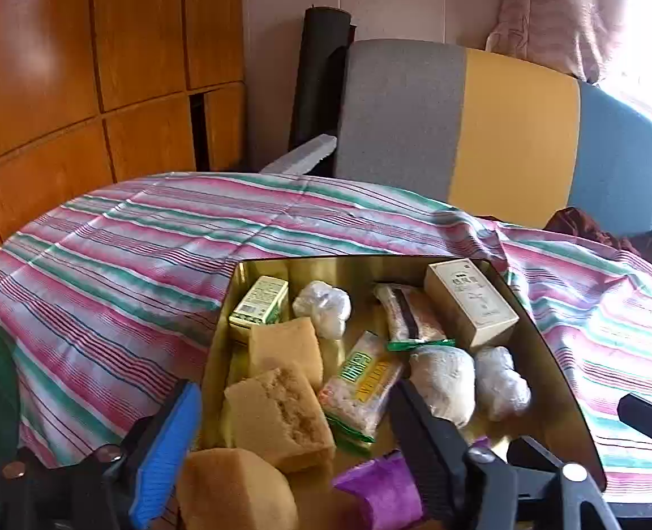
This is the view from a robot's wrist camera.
Need depth of pixel (357, 150) from the camera. -> 1059 mm.
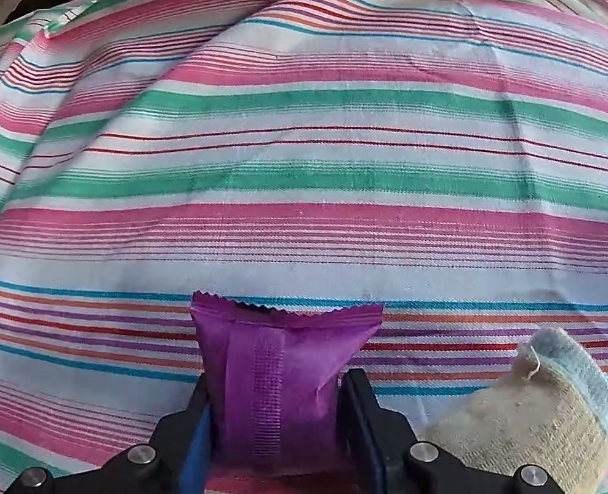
Need depth of pixel (466, 61) from the camera. -> 171 mm.
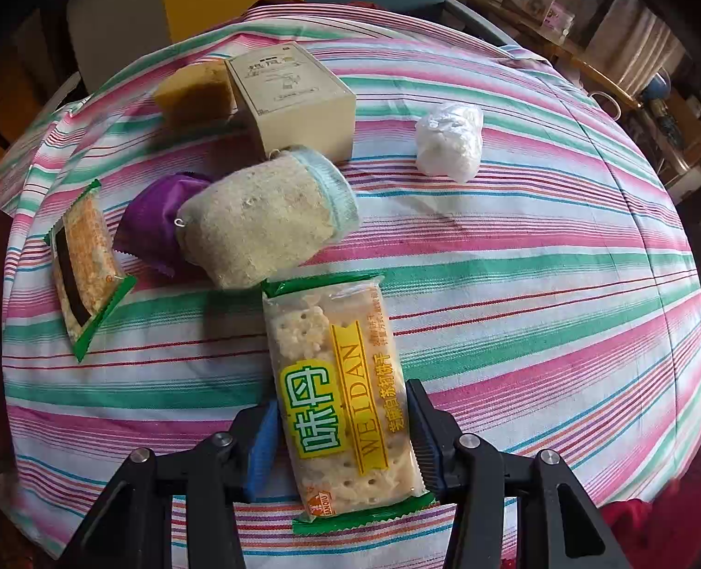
Need depth of pixel (296, 283) from the camera. -> 125 mm.
